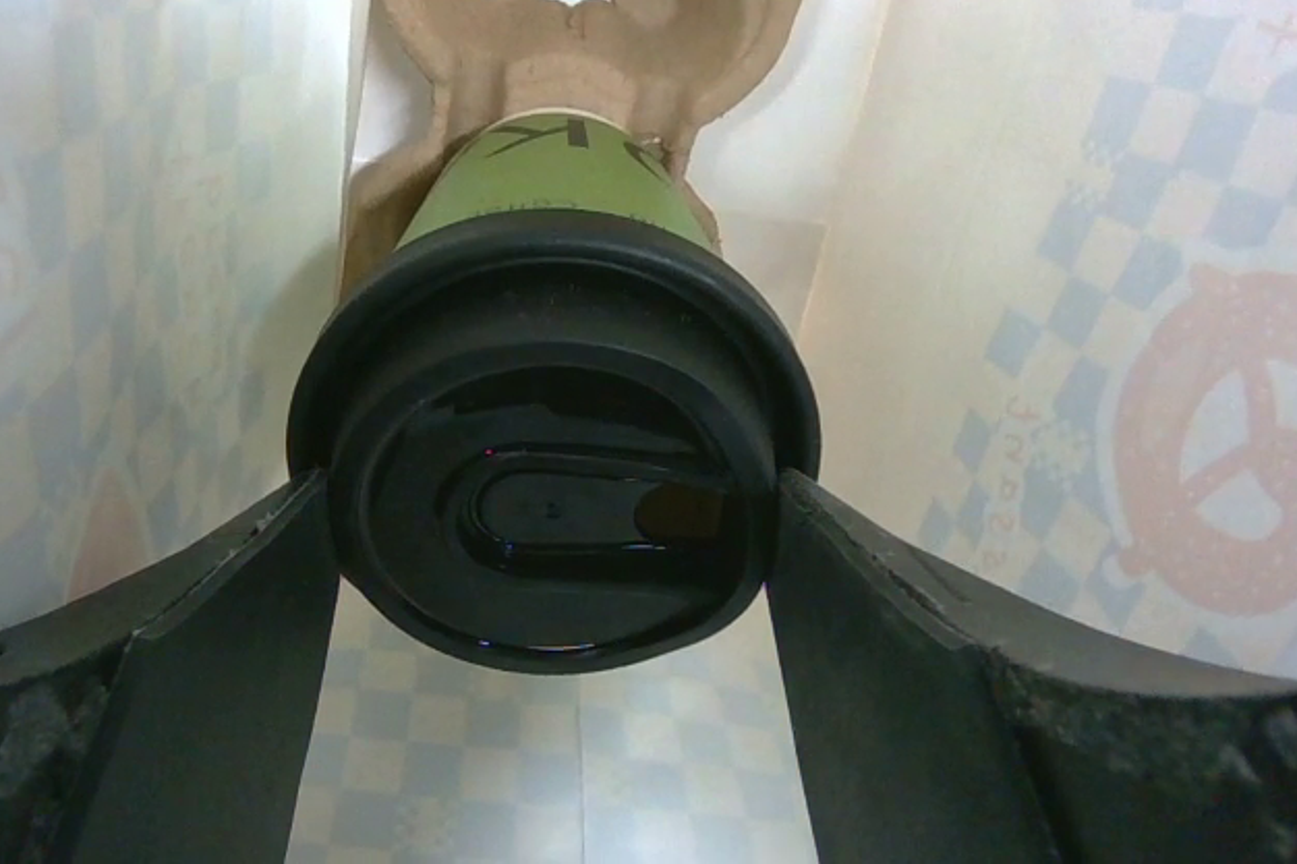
object width the black lid - 0.076m.
depth to the black lid - 0.134m.
